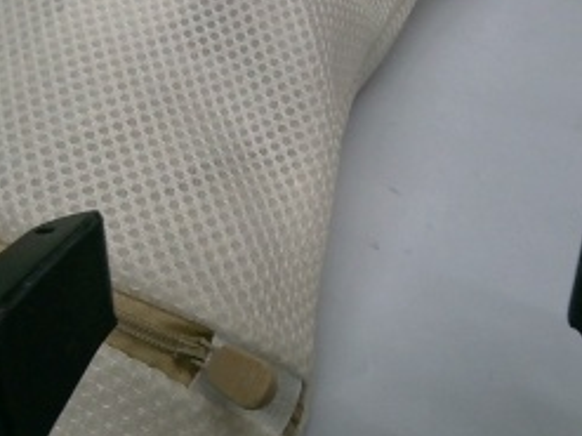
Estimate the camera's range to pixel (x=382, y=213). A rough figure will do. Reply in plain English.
The z-distance from the camera to pixel (x=382, y=213) is 18 centimetres.

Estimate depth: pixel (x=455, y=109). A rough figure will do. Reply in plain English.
Pixel (x=455, y=109) sits 22 centimetres from the camera.

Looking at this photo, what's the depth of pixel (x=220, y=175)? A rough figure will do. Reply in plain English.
The depth at pixel (x=220, y=175) is 14 centimetres.

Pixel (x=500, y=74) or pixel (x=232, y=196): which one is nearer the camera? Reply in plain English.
In this photo, of pixel (x=500, y=74) and pixel (x=232, y=196), the one closer to the camera is pixel (x=232, y=196).

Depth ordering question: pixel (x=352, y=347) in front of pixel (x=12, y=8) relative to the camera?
yes

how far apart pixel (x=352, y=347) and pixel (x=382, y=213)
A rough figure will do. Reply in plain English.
Pixel (x=352, y=347) and pixel (x=382, y=213) are 5 centimetres apart.

